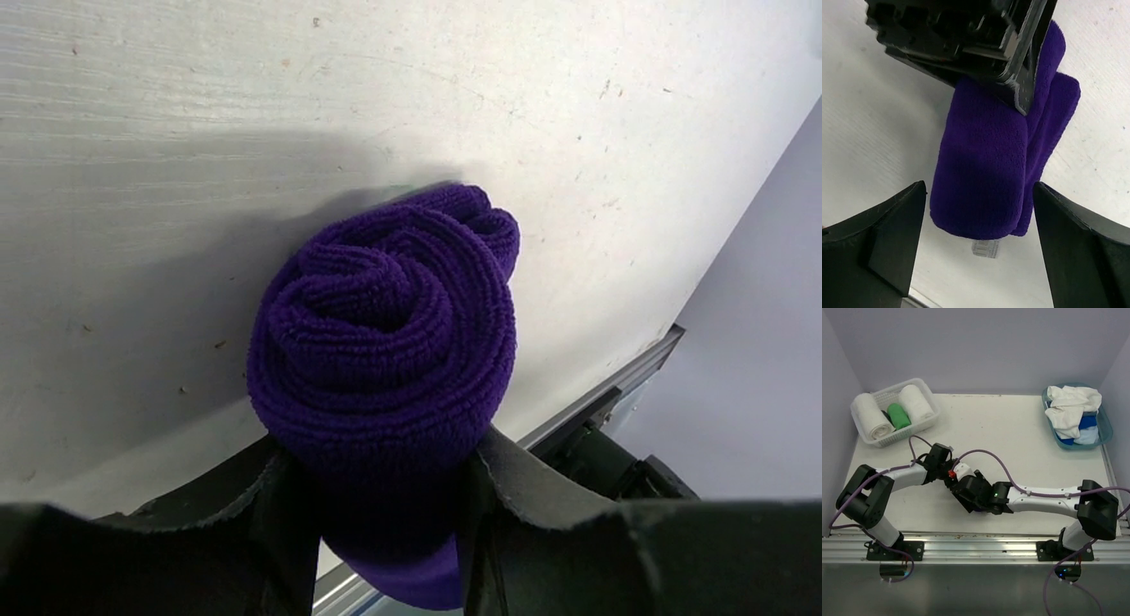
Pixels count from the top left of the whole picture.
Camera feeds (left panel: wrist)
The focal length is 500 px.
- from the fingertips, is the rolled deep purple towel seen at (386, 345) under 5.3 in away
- Yes.
